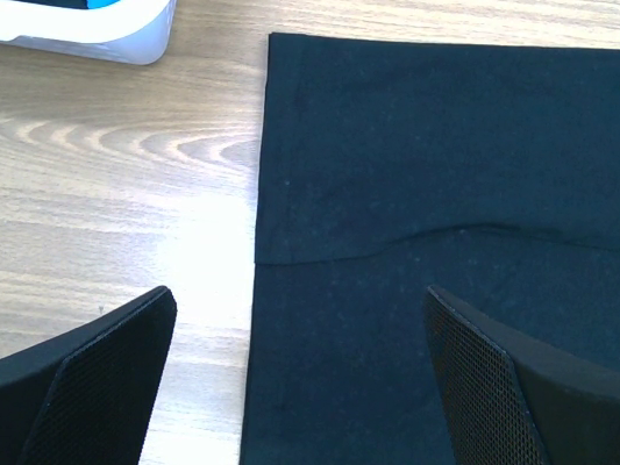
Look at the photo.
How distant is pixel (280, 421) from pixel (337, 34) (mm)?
249

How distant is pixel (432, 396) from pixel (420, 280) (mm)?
71

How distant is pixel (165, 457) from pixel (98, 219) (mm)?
150

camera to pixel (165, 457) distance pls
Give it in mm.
267

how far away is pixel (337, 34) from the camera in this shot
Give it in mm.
303

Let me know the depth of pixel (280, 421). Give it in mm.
270

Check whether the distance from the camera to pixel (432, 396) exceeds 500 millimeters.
nope

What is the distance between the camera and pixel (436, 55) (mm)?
299

